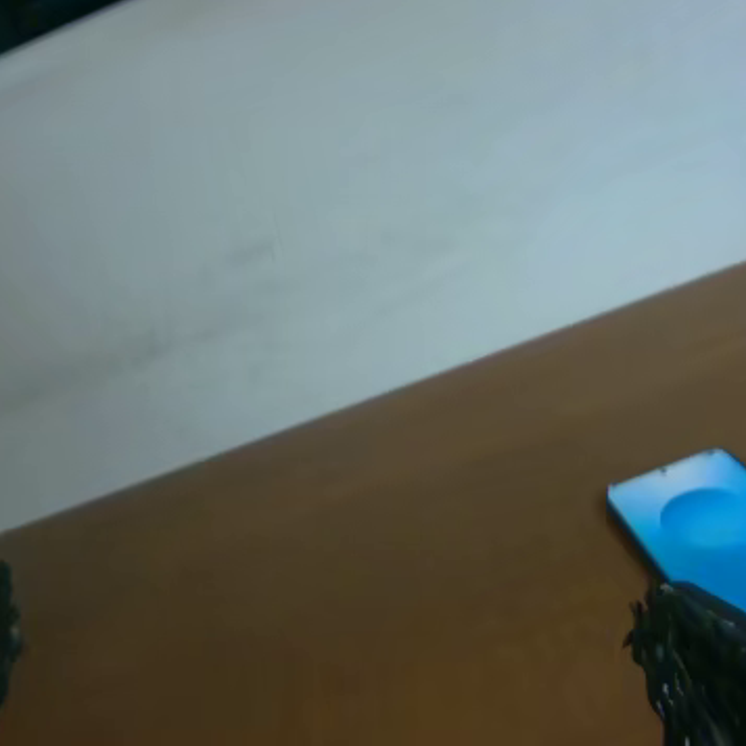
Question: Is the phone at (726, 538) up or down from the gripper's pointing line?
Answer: Down

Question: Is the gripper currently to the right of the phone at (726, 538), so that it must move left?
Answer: No

